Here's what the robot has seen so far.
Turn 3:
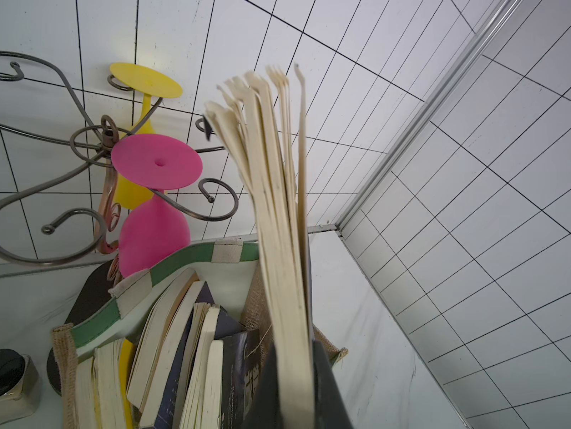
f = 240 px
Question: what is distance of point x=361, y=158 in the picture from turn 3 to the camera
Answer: about 0.682 m

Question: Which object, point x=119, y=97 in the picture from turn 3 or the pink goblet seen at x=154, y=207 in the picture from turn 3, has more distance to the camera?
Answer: point x=119, y=97 in the picture from turn 3

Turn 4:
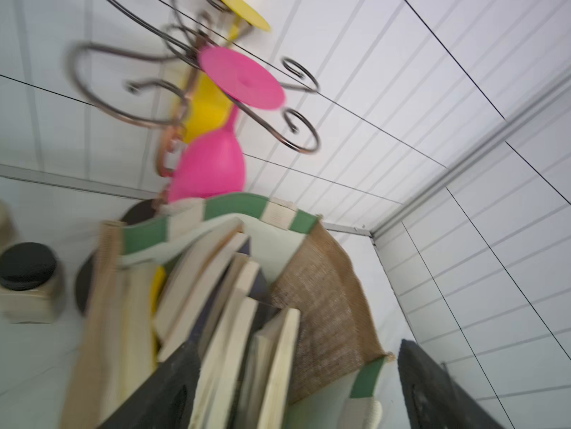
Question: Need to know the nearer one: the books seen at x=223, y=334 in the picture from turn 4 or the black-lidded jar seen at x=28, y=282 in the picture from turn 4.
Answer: the books

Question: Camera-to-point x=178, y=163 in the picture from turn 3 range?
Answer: about 0.238 m

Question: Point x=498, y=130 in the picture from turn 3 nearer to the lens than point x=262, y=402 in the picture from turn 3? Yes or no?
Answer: no

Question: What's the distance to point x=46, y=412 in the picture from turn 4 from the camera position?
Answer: about 0.261 m

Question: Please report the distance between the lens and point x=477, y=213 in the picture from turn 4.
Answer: about 0.603 m

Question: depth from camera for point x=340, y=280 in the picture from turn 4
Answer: about 0.288 m

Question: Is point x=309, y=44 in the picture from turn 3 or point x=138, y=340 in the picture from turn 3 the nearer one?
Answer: point x=138, y=340 in the picture from turn 3

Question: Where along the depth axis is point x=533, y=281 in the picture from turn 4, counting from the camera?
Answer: about 0.499 m

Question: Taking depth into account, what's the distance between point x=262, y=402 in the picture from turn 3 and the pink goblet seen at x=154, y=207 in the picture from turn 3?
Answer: about 0.246 m

